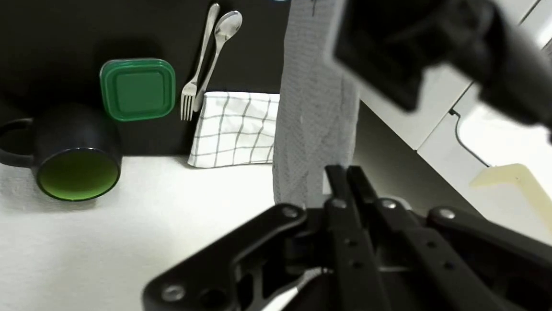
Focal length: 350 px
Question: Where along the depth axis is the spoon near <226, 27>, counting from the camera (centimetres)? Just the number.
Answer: 47.8

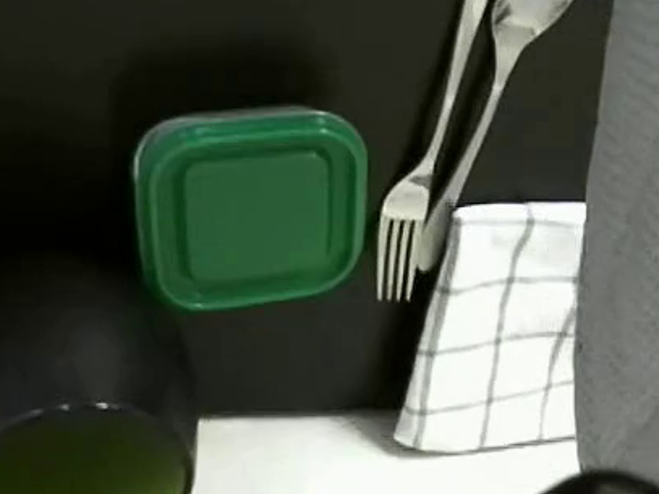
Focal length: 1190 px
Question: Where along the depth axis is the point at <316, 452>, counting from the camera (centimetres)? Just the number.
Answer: 60.6

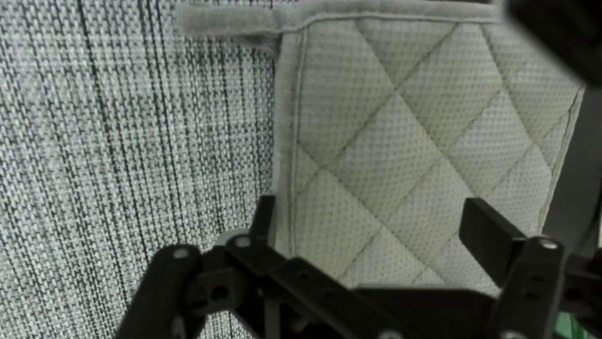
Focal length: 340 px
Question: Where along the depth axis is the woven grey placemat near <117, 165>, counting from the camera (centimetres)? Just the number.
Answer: 13.6

